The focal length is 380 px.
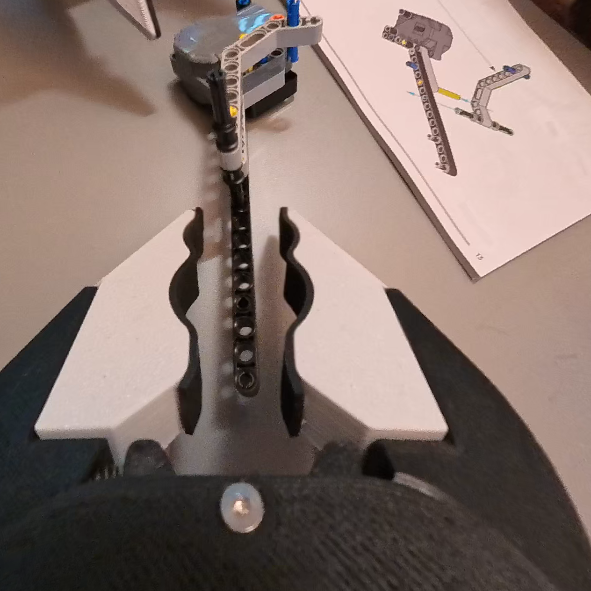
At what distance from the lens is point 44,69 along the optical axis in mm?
152

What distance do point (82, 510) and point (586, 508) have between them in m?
0.190

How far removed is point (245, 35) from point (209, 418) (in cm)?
14.7

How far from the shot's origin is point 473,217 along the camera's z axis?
0.188 m

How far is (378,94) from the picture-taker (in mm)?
190

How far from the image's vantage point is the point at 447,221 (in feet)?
0.602

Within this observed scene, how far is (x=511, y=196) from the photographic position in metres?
0.196

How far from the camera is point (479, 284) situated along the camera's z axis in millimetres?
183

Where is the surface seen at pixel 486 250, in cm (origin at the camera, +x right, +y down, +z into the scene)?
(8.5, -2.3, 18.5)

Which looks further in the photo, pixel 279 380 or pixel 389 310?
pixel 279 380

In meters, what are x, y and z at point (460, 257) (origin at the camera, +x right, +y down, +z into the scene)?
(0.073, -0.020, 0.183)

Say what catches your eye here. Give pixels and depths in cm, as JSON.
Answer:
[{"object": "long black beam", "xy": [242, 291], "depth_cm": 13.4}, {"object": "build", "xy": [244, 68], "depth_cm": 13.4}]

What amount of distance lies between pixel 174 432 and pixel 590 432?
0.581 ft

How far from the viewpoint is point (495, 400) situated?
0.077m

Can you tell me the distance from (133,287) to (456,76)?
0.208 meters

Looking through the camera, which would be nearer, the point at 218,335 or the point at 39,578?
the point at 39,578

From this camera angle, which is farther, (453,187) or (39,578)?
(453,187)

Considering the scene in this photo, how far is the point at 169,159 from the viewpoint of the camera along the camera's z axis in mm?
159
